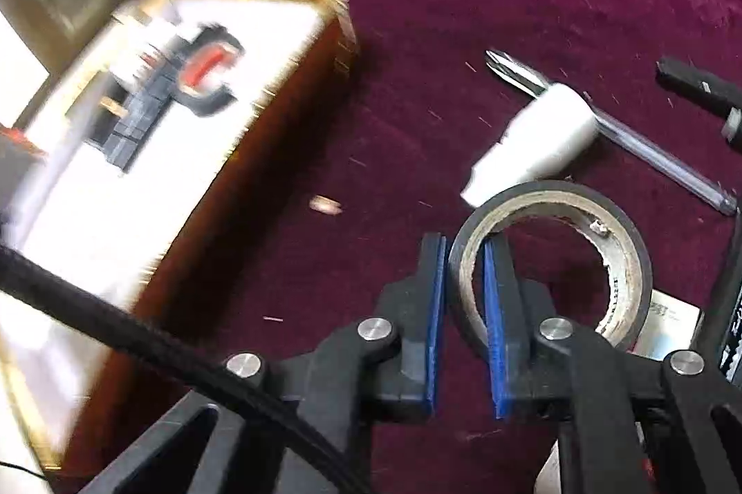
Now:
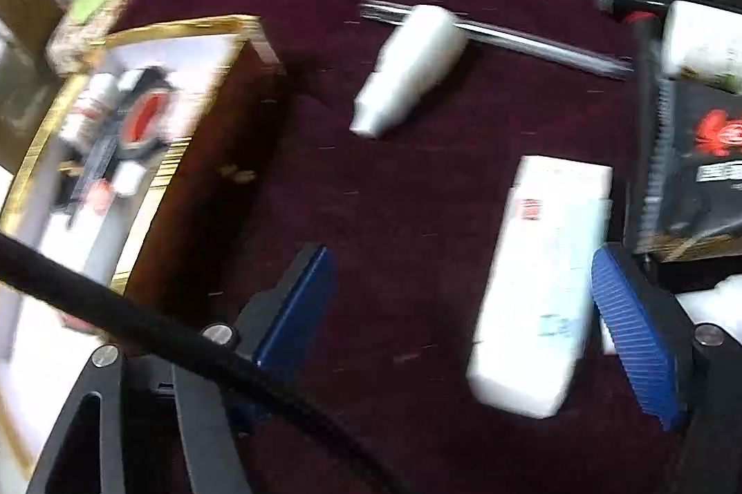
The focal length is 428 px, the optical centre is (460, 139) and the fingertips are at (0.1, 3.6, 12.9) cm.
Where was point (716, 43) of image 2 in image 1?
out of view
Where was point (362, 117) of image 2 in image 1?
[471, 183]
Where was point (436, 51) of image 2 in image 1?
[564, 139]
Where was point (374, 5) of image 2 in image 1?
[498, 57]
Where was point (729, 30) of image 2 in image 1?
out of view
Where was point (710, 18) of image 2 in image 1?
out of view
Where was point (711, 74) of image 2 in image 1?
out of view
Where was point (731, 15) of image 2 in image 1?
out of view
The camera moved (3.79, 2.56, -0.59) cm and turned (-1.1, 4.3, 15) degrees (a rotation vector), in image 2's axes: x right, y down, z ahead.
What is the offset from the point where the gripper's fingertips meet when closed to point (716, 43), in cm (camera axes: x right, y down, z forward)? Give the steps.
In image 1: out of view, so can't triangulate
Depth ≈ 13.7 cm
Right of the camera ≈ 9.6 cm
Down from the camera ≈ -3.6 cm
Offset = (right, down, depth) - fingertips = (9.6, -3.6, 13.7) - (0.1, 3.6, 12.9) = (9.5, -7.2, 0.8) cm
Between the fingers? no
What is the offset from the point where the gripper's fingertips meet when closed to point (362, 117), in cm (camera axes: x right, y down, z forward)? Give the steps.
In image 1: (471, 183)
Lens distortion: small
Without the rotation = (471, 183) rotated by (1.1, -4.3, -15) degrees = (449, 175)
Parallax in x = 449 - 362 = 87 px
Pixels from centre = 449 - 460 = -11 px
Depth = (focal length * move right - pixels from centre * move ahead) / parallax = (428 * 3.79 - (-11) * (-0.59)) / 87 = (1622.12 - 6.49) / 87 = 1615.63 / 87 = 18.6 cm
Right of the camera ≈ -4.4 cm
Down from the camera ≈ -1.0 cm
Offset = (right, down, depth) - fingertips = (-4.4, -1.0, 18.6) - (0.1, 3.6, 12.9) = (-4.5, -4.6, 5.7) cm
Between the fingers? no
